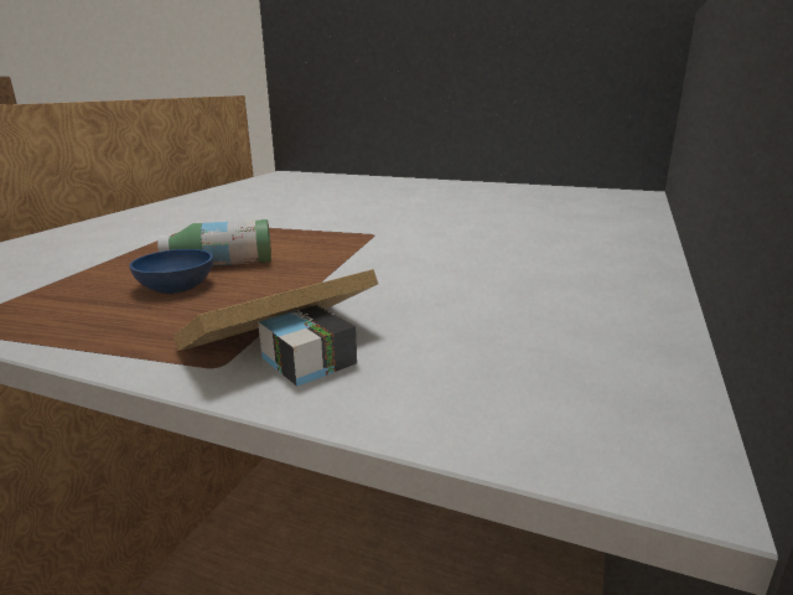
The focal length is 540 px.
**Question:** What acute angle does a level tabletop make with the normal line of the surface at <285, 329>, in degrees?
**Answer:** 90°

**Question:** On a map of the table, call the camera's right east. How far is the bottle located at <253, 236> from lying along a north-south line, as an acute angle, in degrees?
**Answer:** 79°

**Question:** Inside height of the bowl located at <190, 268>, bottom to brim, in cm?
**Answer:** 3 cm

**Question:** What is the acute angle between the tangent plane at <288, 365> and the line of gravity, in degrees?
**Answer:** 0°

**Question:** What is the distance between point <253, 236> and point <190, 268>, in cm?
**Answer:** 11 cm

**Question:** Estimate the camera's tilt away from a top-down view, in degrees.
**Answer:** 68°

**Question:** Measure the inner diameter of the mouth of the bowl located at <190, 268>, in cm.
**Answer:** 9 cm

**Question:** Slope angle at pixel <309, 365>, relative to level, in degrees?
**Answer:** 90°

